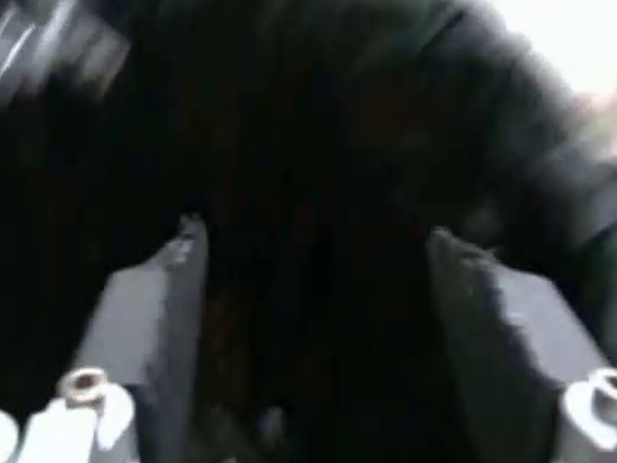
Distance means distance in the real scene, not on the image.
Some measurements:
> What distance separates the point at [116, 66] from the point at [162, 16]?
0.024 meters.
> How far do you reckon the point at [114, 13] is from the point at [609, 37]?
0.729 meters.
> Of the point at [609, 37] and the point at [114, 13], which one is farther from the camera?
The point at [609, 37].
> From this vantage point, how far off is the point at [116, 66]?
0.225 meters.
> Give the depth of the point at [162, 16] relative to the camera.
0.228 meters.
